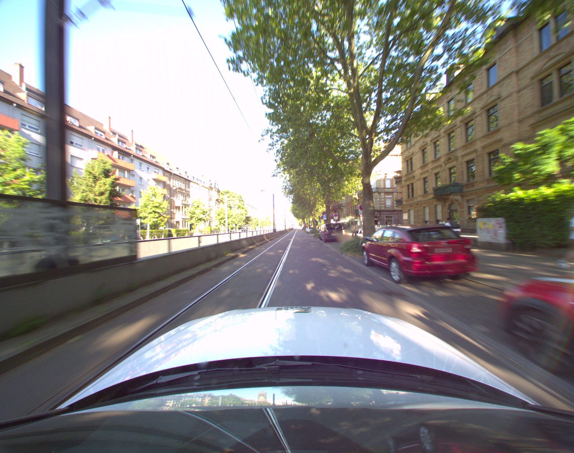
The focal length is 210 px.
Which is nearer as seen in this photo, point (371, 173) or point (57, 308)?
point (57, 308)

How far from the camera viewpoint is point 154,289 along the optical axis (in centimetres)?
550

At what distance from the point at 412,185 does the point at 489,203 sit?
2139 centimetres

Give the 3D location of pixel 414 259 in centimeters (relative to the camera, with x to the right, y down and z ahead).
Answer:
(299, 81, 519)

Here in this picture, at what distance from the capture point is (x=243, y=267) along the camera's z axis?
9.34 metres

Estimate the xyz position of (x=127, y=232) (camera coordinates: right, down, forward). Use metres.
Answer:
(-3.55, 0.15, 4.67)

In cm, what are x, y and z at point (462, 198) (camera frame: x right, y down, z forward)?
(1636, -254, 2047)

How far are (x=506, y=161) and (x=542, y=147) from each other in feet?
4.00

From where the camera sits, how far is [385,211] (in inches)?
1806

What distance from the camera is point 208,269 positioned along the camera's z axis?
861cm

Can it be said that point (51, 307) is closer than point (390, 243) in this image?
Yes

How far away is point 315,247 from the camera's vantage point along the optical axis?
57.0 ft

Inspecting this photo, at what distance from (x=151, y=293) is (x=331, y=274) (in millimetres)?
5331

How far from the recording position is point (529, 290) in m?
2.50

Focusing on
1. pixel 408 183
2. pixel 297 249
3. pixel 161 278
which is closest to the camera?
pixel 161 278

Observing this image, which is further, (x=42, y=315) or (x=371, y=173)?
(x=371, y=173)

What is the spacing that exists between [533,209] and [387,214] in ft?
127

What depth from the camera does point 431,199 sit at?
82.0 ft

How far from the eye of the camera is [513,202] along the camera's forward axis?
9.33 metres

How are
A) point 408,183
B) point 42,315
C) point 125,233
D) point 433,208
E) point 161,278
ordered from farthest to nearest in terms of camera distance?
point 408,183
point 433,208
point 161,278
point 125,233
point 42,315

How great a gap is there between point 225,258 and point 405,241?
8.31 metres

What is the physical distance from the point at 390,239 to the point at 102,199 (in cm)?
3415

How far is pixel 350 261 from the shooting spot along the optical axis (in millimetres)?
10228
